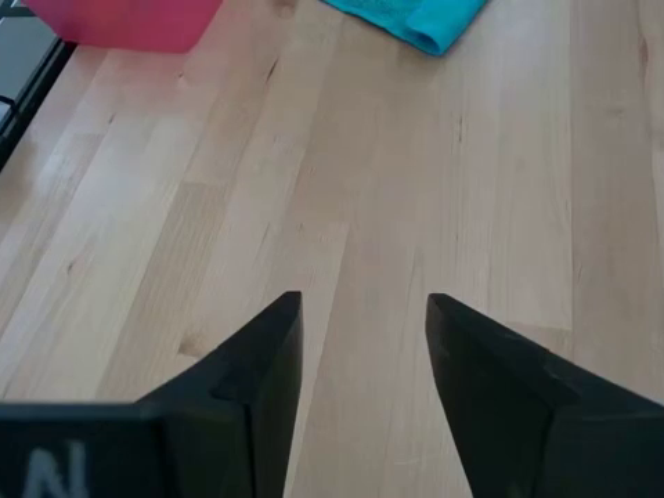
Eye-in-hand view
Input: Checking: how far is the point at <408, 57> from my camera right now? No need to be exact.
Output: About 38 centimeters.
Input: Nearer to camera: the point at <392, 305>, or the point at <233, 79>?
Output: The closer one is the point at <392, 305>.
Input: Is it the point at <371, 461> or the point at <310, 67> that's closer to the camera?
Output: The point at <371, 461>, by the look of it.
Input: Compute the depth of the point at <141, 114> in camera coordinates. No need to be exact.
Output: The camera is 39 centimeters from the point at <141, 114>.
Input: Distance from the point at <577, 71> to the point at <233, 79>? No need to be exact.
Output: 28 centimeters or so.
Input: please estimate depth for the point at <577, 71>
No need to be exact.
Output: Approximately 35 centimeters.
